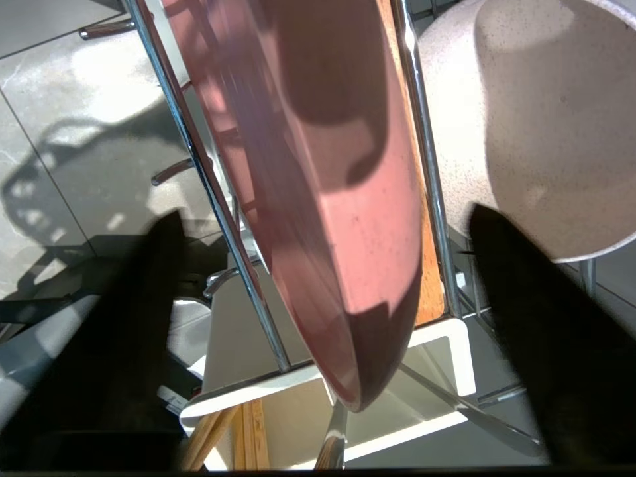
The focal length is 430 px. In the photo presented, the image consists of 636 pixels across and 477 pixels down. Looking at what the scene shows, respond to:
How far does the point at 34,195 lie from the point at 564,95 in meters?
0.792

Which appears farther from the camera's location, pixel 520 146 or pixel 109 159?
pixel 109 159

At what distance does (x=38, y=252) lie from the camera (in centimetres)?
75.6

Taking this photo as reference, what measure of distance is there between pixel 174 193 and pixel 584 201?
672 millimetres

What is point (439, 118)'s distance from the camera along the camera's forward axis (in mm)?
226

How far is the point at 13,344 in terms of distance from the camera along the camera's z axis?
1.839 ft

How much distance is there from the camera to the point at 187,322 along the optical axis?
0.572m

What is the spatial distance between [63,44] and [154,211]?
287mm

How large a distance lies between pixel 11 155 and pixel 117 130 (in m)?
0.183

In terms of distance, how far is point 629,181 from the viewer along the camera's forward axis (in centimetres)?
16.8

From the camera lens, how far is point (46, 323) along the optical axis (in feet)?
1.835

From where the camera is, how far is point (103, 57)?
0.642 meters

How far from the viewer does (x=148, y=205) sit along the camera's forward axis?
75.1 centimetres

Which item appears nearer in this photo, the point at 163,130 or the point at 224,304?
the point at 224,304

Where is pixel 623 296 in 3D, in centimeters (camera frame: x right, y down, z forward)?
(25.5, 4.9, 37.6)

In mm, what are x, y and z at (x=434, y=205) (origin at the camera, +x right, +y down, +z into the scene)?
(53, -15, 203)

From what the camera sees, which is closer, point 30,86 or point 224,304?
point 224,304
